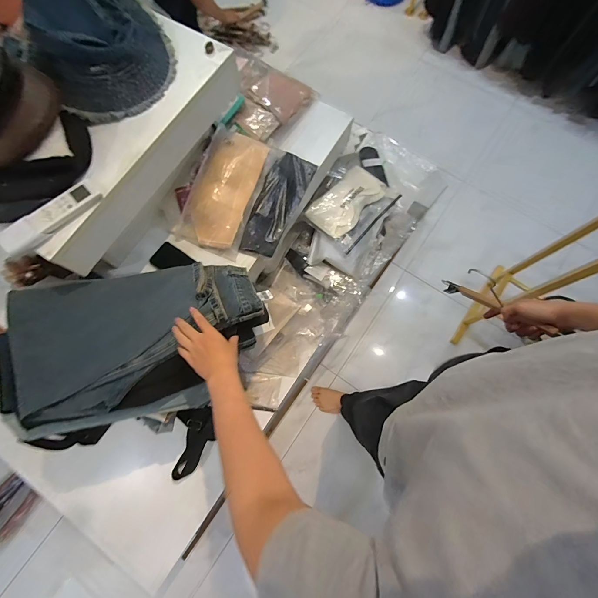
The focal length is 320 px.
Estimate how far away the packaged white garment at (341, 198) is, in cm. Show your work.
Edge pixels: (318, 229), (373, 175)
True span ≈ 26.8 cm
Span in pixels = √((373 - 318)² + (229 - 175)²) = 77 px
Depth = focal length · true span / span in pixels = 320 · 26.8 / 77 = 111.4 cm
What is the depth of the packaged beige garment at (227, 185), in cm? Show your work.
Edge pixels: (249, 136), (200, 247)
True span ≈ 35.1 cm
Span in pixels = √((249 - 200)² + (247 - 136)²) = 121 px
Depth = focal length · true span / span in pixels = 320 · 35.1 / 121 = 92.8 cm
